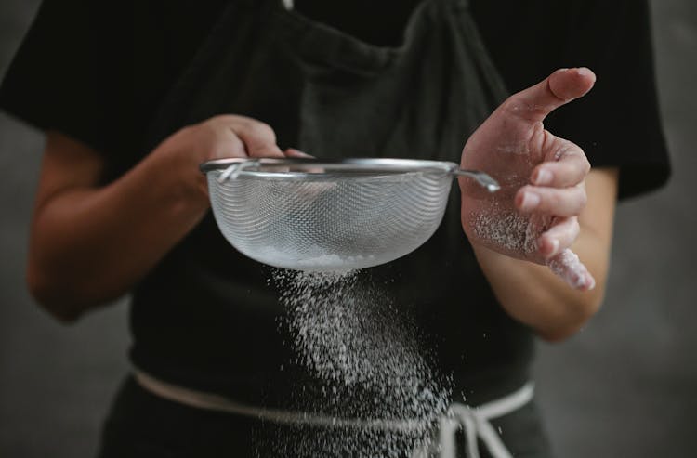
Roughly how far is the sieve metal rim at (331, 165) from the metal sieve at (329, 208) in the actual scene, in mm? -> About 106 millimetres.
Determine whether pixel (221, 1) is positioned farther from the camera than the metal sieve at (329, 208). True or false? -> True.
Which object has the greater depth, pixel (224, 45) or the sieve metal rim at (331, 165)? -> Pixel (224, 45).
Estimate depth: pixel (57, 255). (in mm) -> About 1246 millimetres.
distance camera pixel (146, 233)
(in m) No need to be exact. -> About 1.18 metres.
